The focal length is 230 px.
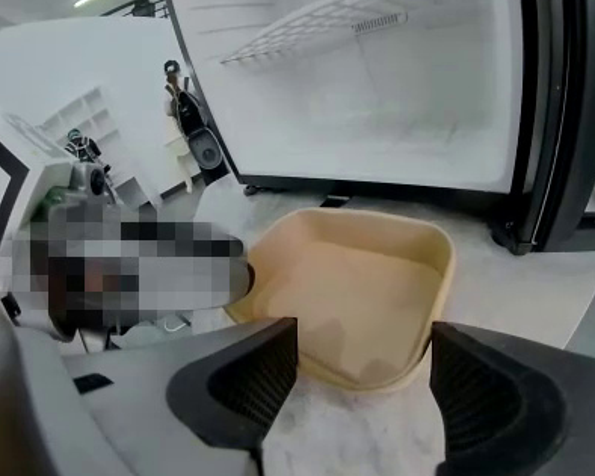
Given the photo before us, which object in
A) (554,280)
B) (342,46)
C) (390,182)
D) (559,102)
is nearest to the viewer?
(559,102)

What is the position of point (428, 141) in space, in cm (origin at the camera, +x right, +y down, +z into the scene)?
(14.2, -10.8, 21.2)

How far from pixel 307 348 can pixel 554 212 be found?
175 millimetres

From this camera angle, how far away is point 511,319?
111 mm

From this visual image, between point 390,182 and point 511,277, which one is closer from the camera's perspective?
point 511,277

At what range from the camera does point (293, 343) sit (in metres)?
0.097

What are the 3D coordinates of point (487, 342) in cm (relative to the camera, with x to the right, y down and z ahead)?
(5.7, 3.6, 5.4)

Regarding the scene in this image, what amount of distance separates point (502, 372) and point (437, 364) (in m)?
0.042

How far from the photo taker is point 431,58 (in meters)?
0.229

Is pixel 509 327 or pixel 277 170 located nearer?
pixel 509 327

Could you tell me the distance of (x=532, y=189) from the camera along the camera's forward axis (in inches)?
3.53

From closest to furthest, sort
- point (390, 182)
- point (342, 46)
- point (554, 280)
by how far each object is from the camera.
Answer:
1. point (554, 280)
2. point (390, 182)
3. point (342, 46)

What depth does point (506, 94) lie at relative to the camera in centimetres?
9.0

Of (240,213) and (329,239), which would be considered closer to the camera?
(329,239)

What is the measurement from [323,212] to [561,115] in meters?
0.175

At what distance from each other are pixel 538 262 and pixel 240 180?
0.411 m

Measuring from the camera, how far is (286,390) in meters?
0.092

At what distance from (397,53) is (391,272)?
33.4 centimetres

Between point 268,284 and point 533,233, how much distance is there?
19.7 centimetres

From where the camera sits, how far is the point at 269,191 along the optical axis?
386 mm

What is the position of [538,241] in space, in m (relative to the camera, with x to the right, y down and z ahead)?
(0.162, 0.007, 0.103)

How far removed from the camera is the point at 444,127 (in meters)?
0.226

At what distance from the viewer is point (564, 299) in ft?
0.300
